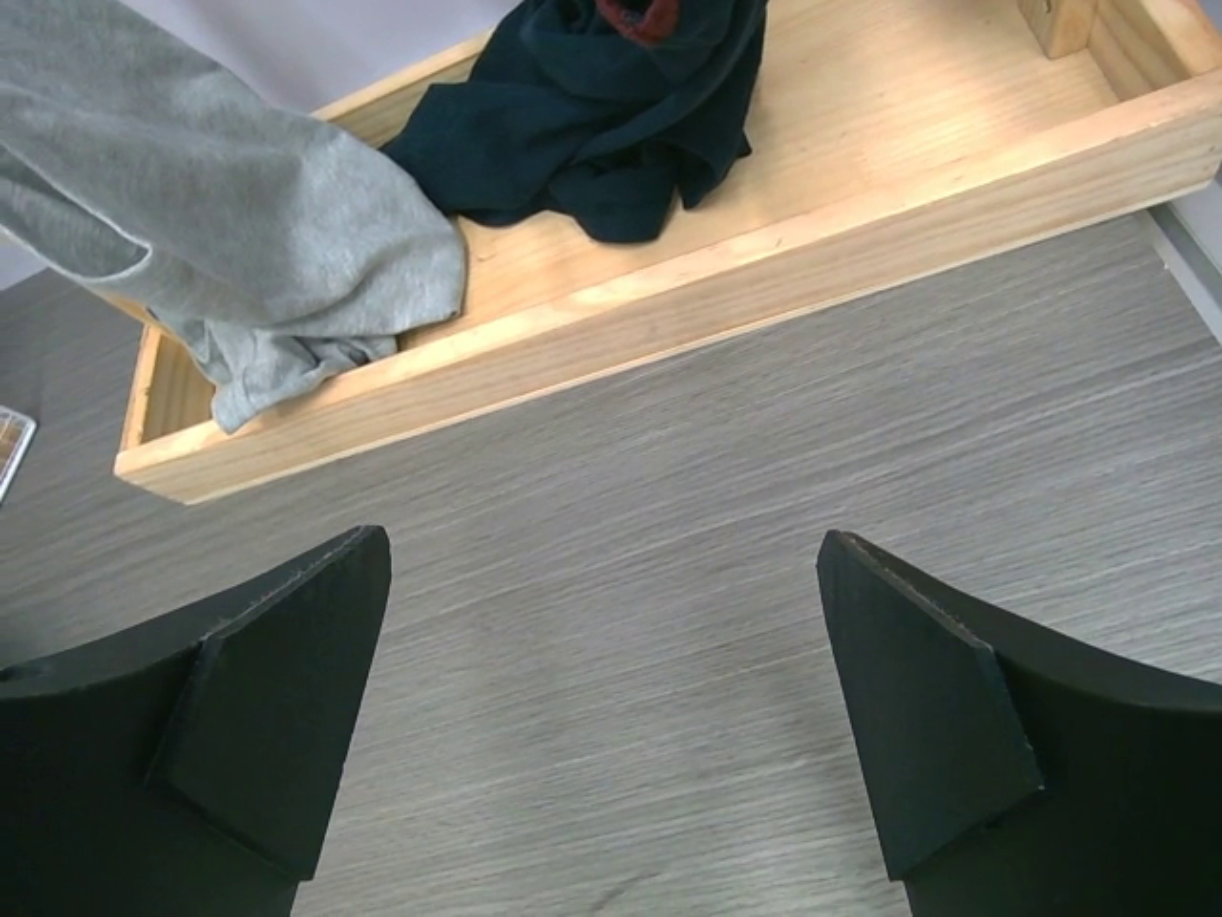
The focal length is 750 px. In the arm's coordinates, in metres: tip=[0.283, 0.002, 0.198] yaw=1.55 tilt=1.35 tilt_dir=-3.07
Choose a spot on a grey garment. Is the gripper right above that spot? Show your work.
Grey garment: at (287, 249)
Spot straight below the gripper: (777, 687)
Error right in the picture: about -0.219 m
Error up in the picture: about 0.219 m
Picture right, in the arm's axes = (cos(yaw), sin(yaw)) = (cos(1.55), sin(1.55)) = (0.021, 1.000)
Picture up, in the arm's axes = (-sin(yaw), cos(yaw)) = (-1.000, 0.021)
Move = error right * picture right + error up * picture up = -0.219 * (0.021, 1.000) + 0.219 * (-1.000, 0.021) = (-0.224, -0.214) m
Target = tip + move = (0.283, 0.002) + (-0.224, -0.214) = (0.059, -0.212) m
Distance to move = sqrt((-0.224)^2 + (-0.214)^2) = 0.310 m
Lined up (within 0.02 m)? 0.310 >= 0.02, so no
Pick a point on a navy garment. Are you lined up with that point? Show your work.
Navy garment: at (587, 119)
Spot straight below the gripper: (777, 687)
Error right in the picture: about -0.053 m
Error up in the picture: about 0.259 m
Picture right, in the arm's axes = (cos(yaw), sin(yaw)) = (cos(1.55), sin(1.55)) = (0.021, 1.000)
Picture up, in the arm's axes = (-sin(yaw), cos(yaw)) = (-1.000, 0.021)
Move = error right * picture right + error up * picture up = -0.053 * (0.021, 1.000) + 0.259 * (-1.000, 0.021) = (-0.260, -0.048) m
Target = tip + move = (0.283, 0.002) + (-0.260, -0.048) = (0.023, -0.046) m
Distance to move = sqrt((-0.260)^2 + (-0.048)^2) = 0.264 m
Lined up (within 0.02 m)? 0.264 >= 0.02, so no
